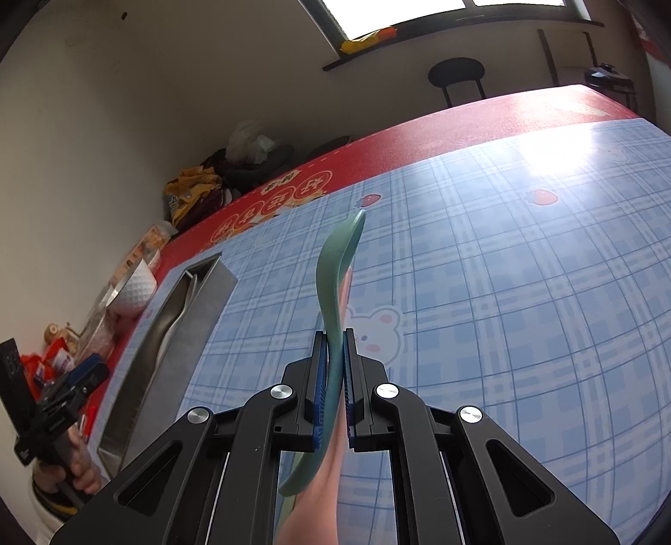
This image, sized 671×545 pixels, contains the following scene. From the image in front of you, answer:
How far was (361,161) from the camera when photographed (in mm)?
384

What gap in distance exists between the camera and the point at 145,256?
0.714m

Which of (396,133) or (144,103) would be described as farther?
(144,103)

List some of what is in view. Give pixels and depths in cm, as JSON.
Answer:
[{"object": "green spoon", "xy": [338, 267], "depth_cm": 13.3}]

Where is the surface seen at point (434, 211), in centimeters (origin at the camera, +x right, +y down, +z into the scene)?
(8.6, -5.3, 21.7)

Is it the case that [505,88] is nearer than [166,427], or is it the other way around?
[166,427]

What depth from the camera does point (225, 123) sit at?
1114mm

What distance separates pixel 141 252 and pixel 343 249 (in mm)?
862

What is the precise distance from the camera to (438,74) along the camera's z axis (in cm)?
78.4

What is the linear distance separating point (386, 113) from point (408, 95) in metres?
0.132

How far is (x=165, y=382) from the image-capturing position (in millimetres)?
195

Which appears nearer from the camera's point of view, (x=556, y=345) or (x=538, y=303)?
(x=556, y=345)

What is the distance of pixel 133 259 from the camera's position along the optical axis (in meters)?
0.684

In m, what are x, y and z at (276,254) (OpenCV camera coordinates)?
(-0.069, -0.021, 0.304)

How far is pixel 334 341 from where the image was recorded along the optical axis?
0.113m

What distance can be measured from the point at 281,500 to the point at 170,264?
2.025 feet

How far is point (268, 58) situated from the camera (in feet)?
2.865

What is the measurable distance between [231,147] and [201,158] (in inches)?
11.85
